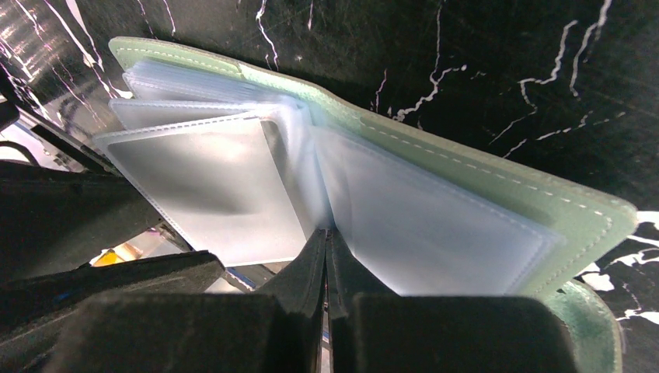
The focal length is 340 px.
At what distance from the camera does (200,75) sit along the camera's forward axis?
0.108 meters

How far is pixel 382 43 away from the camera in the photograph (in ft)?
0.240

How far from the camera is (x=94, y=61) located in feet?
0.513

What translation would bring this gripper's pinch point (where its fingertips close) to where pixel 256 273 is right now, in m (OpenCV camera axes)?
(-0.066, 0.058, 0.163)

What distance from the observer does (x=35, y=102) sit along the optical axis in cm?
27.3

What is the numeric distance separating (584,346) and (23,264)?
182mm

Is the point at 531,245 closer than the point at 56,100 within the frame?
Yes

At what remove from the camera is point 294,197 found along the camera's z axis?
126mm

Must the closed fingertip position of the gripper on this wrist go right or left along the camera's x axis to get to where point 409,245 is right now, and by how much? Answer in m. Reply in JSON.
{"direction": "right", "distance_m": 0.027}

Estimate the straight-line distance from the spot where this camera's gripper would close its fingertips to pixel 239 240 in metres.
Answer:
0.039

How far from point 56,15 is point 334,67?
0.139 meters

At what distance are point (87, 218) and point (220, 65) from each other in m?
0.076

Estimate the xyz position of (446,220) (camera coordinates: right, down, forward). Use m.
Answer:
(0.030, 0.008, 0.088)

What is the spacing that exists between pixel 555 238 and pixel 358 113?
0.052 m

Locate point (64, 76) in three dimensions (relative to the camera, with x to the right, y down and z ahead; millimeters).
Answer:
(-154, -66, 193)

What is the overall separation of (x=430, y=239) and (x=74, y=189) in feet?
0.386

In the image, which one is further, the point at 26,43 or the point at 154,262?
the point at 26,43

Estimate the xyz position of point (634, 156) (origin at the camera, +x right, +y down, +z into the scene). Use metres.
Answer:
(0.057, -0.006, 0.063)

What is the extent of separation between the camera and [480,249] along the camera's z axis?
0.282 feet

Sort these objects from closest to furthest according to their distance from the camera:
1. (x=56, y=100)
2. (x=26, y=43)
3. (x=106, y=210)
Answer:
(x=106, y=210), (x=26, y=43), (x=56, y=100)

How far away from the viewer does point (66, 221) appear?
0.117 metres

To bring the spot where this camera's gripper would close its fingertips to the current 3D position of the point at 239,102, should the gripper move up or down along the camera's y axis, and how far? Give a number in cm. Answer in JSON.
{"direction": "up", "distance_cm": 4.5}

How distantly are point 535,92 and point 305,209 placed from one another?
87 millimetres

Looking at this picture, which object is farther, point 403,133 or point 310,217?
point 310,217

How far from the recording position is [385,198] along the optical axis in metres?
0.097

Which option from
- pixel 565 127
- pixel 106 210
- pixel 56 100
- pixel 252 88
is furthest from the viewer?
pixel 56 100

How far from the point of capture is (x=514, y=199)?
0.073 metres
